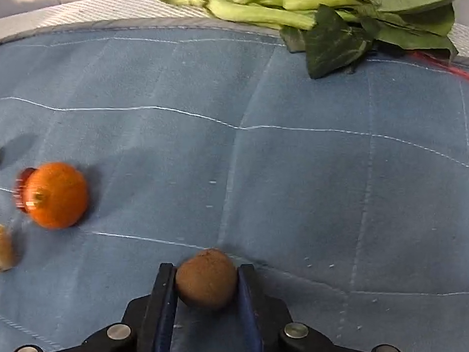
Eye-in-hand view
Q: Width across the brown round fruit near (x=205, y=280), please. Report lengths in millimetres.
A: 23 millimetres
